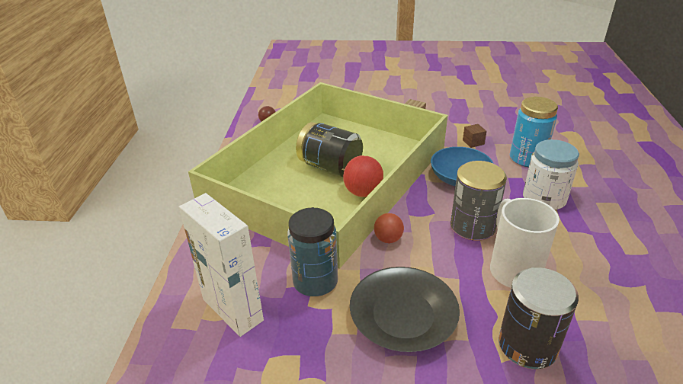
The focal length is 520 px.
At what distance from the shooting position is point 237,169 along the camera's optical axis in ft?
3.21

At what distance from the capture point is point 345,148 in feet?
3.04

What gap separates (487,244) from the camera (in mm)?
828

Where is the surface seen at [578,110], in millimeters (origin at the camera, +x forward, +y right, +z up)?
(1173, 535, 183)

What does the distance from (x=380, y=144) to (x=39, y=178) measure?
1281mm

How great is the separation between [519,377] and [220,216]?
415mm

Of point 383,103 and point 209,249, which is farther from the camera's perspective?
point 383,103

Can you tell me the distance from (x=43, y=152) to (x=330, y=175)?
3.908ft

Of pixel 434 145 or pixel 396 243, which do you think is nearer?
pixel 396 243

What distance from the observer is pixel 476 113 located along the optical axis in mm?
1174

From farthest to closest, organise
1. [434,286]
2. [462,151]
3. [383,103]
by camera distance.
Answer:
[383,103] > [462,151] > [434,286]

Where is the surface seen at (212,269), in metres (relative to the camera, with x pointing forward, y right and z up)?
(0.654, -0.162, -0.097)

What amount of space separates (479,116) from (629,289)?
1.721 feet

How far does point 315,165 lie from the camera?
3.180 ft

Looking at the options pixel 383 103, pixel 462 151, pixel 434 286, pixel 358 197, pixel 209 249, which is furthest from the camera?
pixel 383 103

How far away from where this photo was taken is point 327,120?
3.792 ft

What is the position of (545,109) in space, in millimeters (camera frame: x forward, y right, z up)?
(931, 365, 148)

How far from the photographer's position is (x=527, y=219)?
2.500 ft

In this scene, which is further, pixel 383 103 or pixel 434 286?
pixel 383 103

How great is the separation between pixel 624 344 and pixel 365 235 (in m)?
0.39

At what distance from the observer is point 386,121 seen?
3.595ft

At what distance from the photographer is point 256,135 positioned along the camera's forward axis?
997 mm

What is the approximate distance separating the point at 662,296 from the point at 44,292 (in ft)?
5.29
